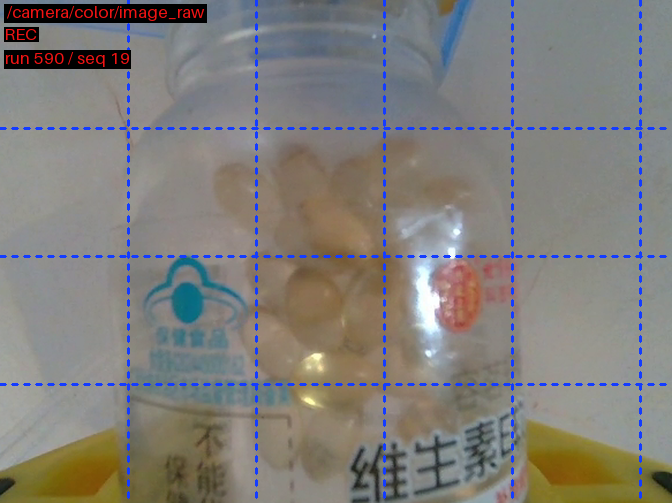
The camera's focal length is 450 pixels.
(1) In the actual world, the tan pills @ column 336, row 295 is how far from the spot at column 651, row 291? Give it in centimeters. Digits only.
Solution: 8.1
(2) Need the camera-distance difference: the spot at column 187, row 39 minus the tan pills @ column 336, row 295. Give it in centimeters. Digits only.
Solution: 2.8
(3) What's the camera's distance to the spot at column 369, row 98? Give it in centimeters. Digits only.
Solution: 6.9
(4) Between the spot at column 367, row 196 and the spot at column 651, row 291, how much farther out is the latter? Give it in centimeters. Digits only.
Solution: 3.9
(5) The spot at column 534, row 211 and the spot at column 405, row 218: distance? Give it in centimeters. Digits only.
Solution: 5.2
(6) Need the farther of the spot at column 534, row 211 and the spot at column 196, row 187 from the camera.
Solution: spot at column 534, row 211
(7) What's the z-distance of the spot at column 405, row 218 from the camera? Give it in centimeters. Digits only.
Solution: 6.1
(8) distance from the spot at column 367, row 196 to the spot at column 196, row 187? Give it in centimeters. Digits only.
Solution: 2.4
